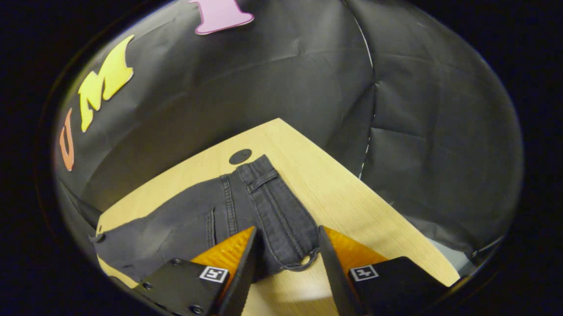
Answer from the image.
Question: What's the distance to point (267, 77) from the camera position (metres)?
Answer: 0.377 metres from the camera.

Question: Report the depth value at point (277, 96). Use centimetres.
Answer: It's 42.0 centimetres away.

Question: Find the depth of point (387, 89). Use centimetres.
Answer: Looks like 41.9 centimetres.

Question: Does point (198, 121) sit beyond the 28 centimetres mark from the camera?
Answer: yes

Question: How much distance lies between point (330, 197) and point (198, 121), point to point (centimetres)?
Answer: I'd say 38.7 centimetres.

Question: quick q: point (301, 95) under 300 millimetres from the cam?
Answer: no

